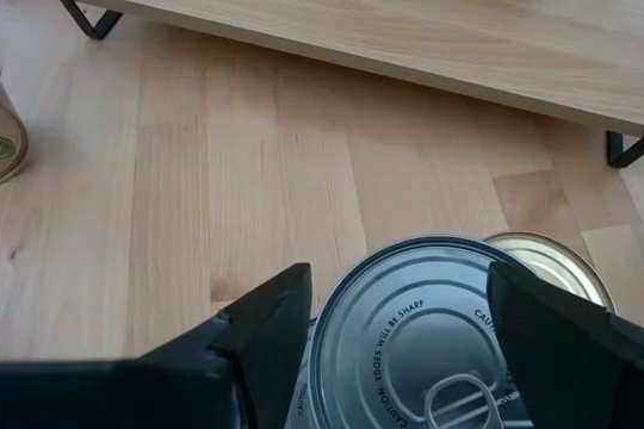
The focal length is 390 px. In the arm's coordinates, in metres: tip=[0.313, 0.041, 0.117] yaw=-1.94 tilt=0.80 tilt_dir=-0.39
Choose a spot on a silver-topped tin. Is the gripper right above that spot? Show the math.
Silver-topped tin: at (426, 346)
Going straight down, the gripper lands at: (390, 301)
Offset right in the picture ≈ 0.011 m
Offset up in the picture ≈ -0.015 m
Picture right, in the arm's axes = (cos(yaw), sin(yaw)) = (cos(-1.94), sin(-1.94)) = (-0.361, -0.933)
Picture up, in the arm's axes = (-sin(yaw), cos(yaw)) = (0.933, -0.361)
Move = offset right × picture right + offset up × picture up = 0.011 × (-0.361, -0.933) + (-0.015) × (0.933, -0.361) = (-0.018, -0.005) m
Target = tip + move = (0.313, 0.041) + (-0.018, -0.005) = (0.295, 0.036) m
Length of the move = √((-0.018)² + (-0.005)²) = 0.019 m
Lined up (within 0.02 m)? 0.019 < 0.02, so yes
